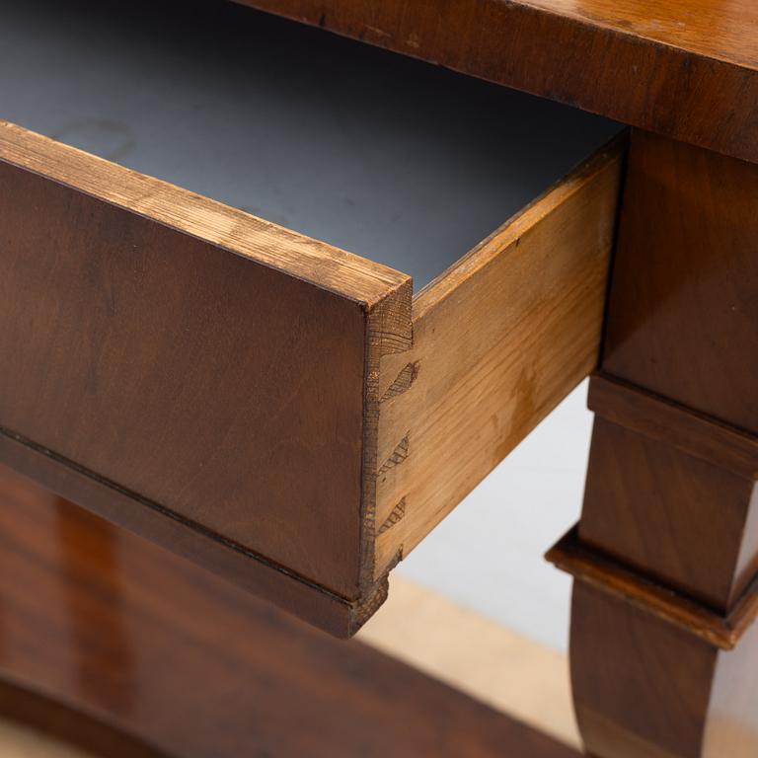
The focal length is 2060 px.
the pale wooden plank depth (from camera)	76 centimetres
